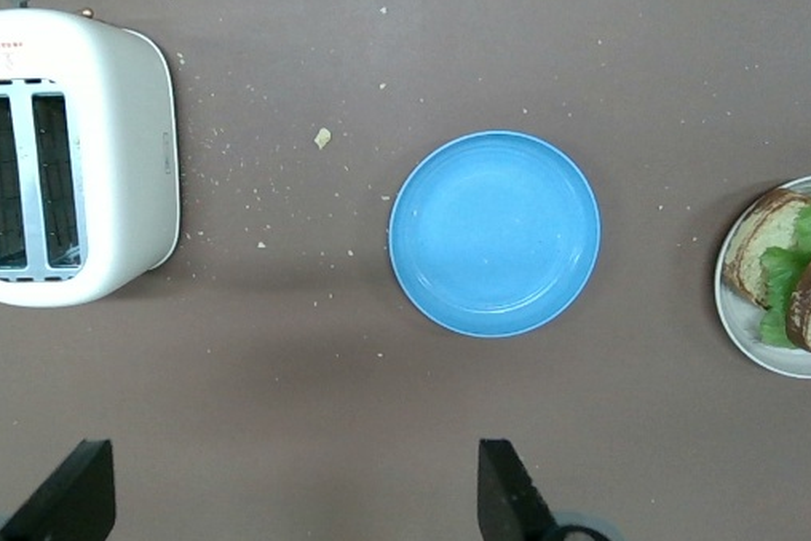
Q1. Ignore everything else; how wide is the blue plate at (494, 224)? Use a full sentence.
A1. The physical width of the blue plate at (494, 224) comes out to 8 inches.

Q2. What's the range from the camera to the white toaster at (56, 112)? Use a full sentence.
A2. Judging by eye, the white toaster at (56, 112) is 19 inches from the camera.

